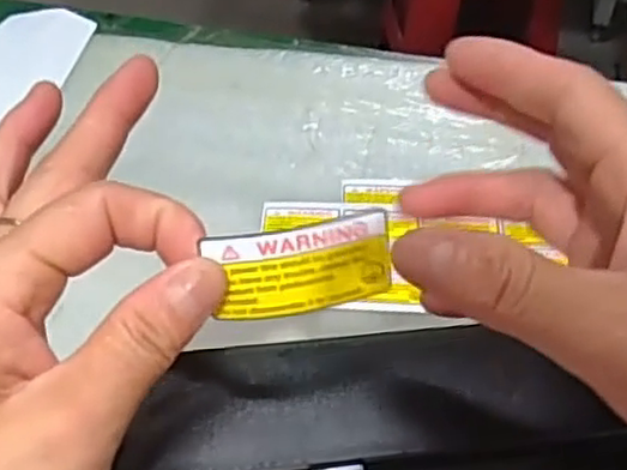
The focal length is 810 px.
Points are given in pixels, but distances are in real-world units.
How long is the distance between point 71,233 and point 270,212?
0.344 meters

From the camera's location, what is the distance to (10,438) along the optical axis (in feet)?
0.565

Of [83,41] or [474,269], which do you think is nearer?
[474,269]

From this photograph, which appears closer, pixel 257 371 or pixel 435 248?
pixel 435 248

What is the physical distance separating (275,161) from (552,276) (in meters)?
0.408

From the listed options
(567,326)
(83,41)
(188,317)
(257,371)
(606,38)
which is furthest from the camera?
(606,38)

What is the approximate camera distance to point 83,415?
17.7cm

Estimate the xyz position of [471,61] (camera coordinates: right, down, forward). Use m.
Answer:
(0.047, -0.052, 0.242)

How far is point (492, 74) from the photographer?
23.8 cm

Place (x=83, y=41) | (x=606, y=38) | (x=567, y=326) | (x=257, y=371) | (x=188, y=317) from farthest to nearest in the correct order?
(x=606, y=38) > (x=83, y=41) > (x=257, y=371) > (x=188, y=317) > (x=567, y=326)

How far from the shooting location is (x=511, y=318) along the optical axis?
0.603 feet

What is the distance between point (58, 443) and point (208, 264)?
56mm

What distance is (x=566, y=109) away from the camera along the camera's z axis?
0.218 metres

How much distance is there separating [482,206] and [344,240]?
2.54 inches

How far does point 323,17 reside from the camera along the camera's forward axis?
223.4 centimetres

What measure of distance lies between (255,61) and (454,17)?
1093 millimetres

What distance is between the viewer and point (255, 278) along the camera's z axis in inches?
8.16

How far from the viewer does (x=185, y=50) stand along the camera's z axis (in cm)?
66.8

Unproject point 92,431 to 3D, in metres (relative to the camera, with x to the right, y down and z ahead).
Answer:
(-0.049, 0.044, 0.179)

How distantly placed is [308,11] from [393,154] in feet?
5.717

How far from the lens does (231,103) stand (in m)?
0.617

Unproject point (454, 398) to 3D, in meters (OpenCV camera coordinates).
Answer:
(0.042, 0.048, 0.239)

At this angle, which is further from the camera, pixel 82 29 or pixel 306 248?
pixel 82 29
